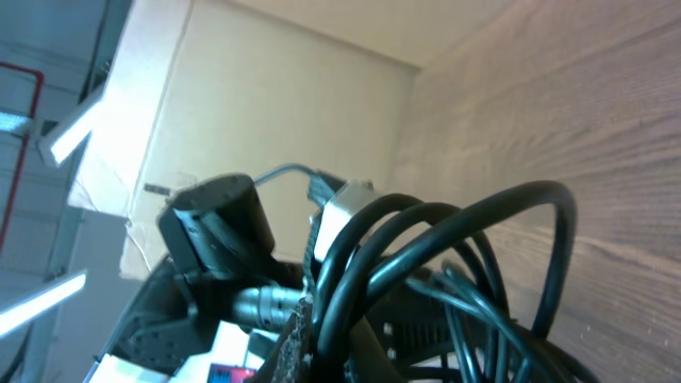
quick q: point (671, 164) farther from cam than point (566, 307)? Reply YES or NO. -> NO
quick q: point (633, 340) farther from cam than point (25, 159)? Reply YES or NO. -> NO
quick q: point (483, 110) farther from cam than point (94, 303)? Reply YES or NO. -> NO
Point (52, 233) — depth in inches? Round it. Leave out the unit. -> 105
